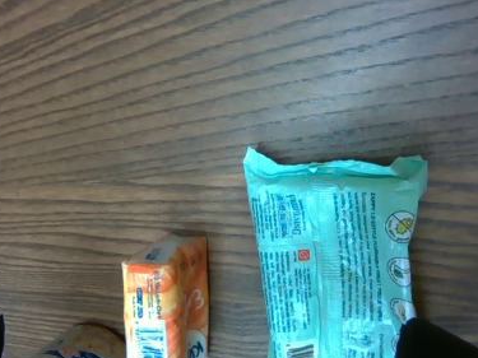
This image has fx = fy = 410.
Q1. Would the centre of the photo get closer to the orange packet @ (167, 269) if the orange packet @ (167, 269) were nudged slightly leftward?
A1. No.

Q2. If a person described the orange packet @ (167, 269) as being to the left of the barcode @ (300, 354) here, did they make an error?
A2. No.

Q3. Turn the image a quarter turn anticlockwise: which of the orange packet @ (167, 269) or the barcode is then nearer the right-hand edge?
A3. The barcode.

